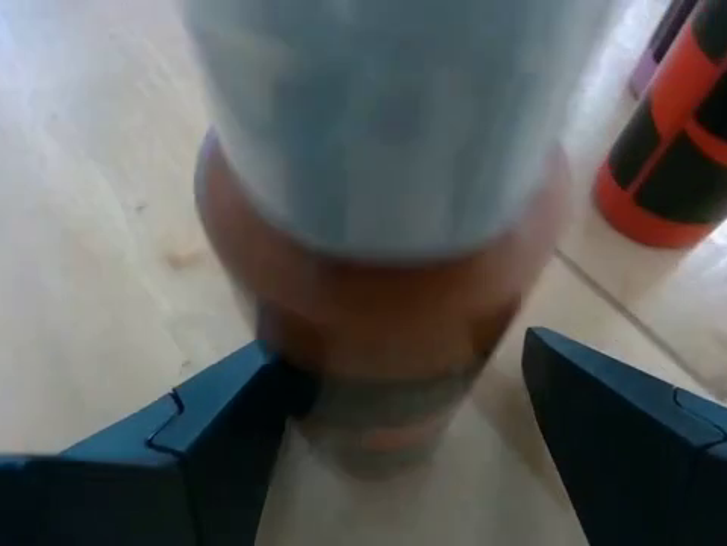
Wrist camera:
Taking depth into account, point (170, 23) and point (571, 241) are 156 millimetres apart.
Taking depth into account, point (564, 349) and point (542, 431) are 19 millimetres apart.
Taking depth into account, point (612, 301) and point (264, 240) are 91 millimetres apart.
